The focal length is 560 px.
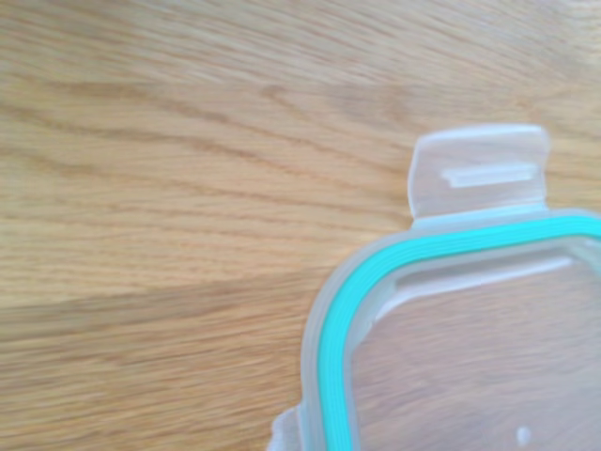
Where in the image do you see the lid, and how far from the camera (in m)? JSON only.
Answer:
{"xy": [329, 338], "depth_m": 0.153}

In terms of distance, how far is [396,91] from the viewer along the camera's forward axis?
0.551 ft

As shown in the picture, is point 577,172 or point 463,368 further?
point 577,172

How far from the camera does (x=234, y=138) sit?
14.8 cm

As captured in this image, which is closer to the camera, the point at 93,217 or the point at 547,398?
the point at 93,217

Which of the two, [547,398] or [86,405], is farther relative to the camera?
[547,398]

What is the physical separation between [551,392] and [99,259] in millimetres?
144

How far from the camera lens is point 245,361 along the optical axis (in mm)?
145

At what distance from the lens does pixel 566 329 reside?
0.612 feet

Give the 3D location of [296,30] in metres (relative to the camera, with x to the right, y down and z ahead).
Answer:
(-0.003, -0.055, 0.157)

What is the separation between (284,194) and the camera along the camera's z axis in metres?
0.152

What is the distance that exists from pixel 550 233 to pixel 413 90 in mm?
65

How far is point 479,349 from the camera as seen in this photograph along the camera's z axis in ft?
0.567

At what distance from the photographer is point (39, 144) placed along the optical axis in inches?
5.12

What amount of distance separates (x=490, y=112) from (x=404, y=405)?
9.5cm

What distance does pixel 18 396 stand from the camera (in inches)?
4.93

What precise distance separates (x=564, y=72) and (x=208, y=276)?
140 mm

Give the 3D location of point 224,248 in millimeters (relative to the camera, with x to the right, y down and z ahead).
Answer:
(-22, 5, 145)
